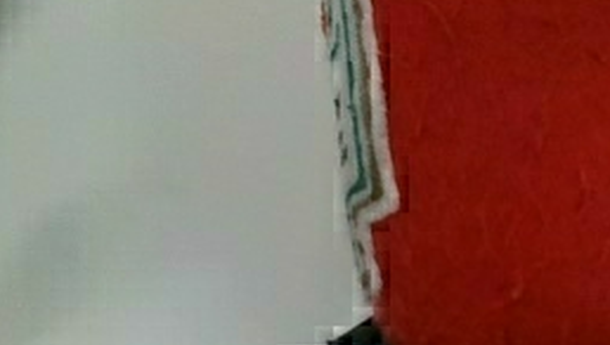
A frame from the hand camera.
1. Where along the depth axis is the spot at pixel column 492, row 3, counting from the camera? A rough figure will do.
0.12 meters
2. Need depth of the spot at pixel column 424, row 76 from the camera. A rough figure will do.
0.12 meters
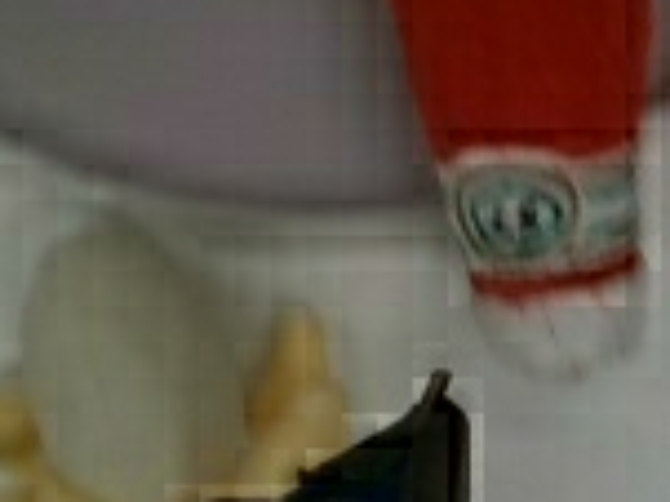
3. Where along the depth axis is the spot at pixel column 24, row 233, counting from the camera? A rough figure will do.
0.30 meters
4. Need depth of the spot at pixel column 383, row 255 from the camera. A rough figure will do.
0.28 meters
